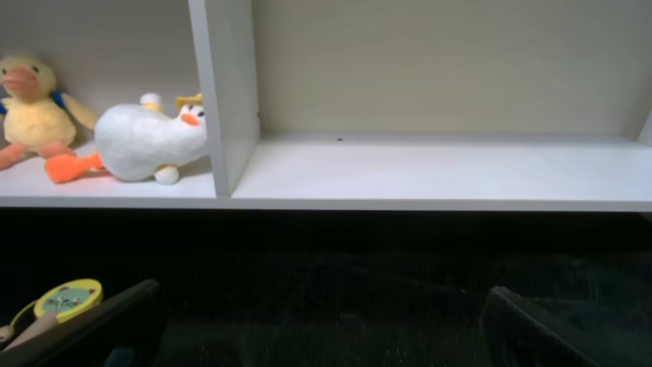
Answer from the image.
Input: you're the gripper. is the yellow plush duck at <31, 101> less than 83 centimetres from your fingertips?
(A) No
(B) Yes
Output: B
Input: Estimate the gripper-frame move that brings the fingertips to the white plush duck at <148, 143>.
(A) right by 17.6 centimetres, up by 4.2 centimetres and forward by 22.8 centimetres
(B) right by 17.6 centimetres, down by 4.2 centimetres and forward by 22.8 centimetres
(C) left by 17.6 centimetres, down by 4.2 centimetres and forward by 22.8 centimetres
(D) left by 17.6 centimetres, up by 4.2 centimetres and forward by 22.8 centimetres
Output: C
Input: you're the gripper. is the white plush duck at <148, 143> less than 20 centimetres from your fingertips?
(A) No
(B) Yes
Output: A
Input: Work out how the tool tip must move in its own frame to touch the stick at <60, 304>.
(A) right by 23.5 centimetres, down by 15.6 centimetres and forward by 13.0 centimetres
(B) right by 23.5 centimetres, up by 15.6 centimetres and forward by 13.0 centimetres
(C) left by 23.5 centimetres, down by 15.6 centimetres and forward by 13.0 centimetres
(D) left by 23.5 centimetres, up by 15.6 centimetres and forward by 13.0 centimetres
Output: C
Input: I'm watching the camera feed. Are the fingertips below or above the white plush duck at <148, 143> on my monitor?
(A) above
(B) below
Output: B
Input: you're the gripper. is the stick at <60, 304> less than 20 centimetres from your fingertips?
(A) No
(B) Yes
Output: A
